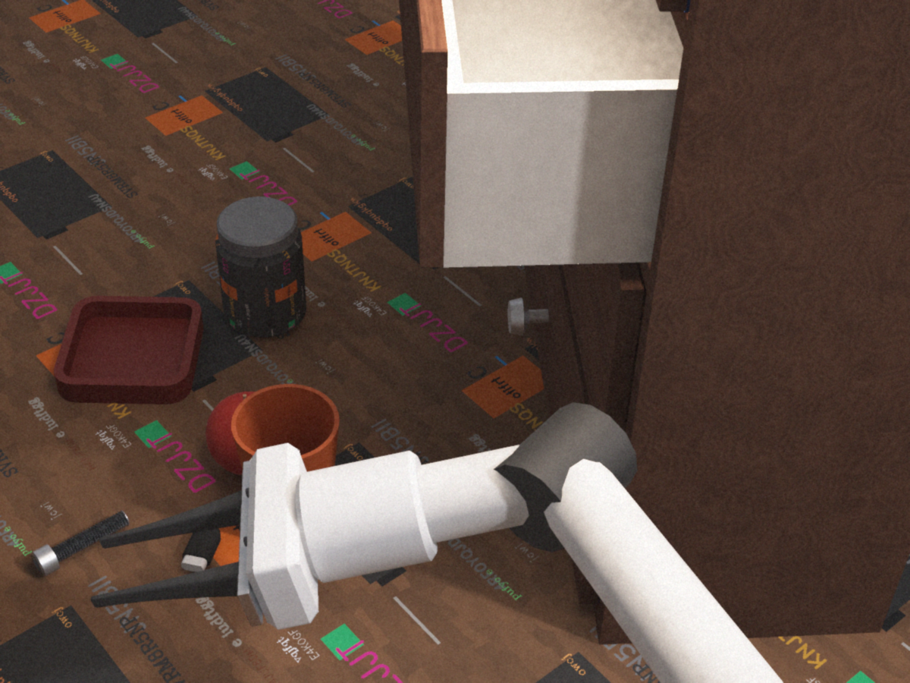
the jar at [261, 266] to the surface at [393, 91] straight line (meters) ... 0.384
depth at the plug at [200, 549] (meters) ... 0.948
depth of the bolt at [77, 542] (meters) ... 0.950
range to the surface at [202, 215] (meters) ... 1.236
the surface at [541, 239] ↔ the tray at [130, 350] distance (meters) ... 0.496
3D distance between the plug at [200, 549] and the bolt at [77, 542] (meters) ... 0.083
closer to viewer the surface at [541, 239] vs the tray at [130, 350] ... surface at [541, 239]
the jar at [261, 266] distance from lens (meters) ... 1.065
